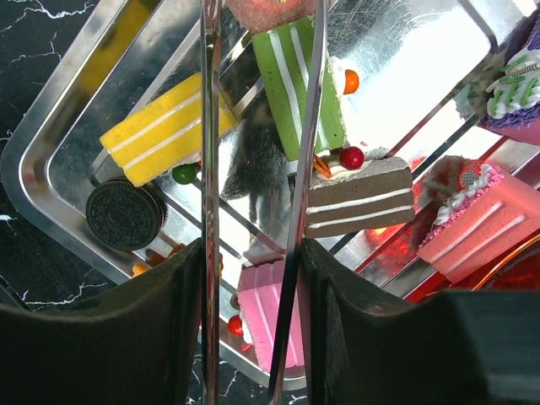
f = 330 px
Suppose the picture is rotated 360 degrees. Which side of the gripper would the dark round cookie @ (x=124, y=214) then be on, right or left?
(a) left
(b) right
(a)
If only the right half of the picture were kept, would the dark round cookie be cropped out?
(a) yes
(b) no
(a)
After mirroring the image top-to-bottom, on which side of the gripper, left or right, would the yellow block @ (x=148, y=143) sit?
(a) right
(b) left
(b)
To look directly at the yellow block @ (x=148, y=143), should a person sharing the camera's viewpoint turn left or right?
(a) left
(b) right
(a)
